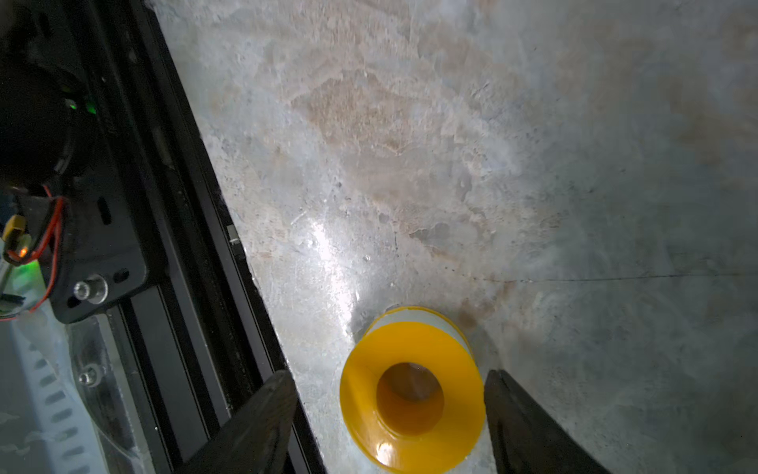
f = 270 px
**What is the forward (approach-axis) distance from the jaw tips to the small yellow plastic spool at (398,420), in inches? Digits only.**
0.3

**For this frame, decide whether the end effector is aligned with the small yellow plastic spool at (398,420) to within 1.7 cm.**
no

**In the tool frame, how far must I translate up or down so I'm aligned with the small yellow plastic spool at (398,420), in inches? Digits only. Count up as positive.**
-1.2

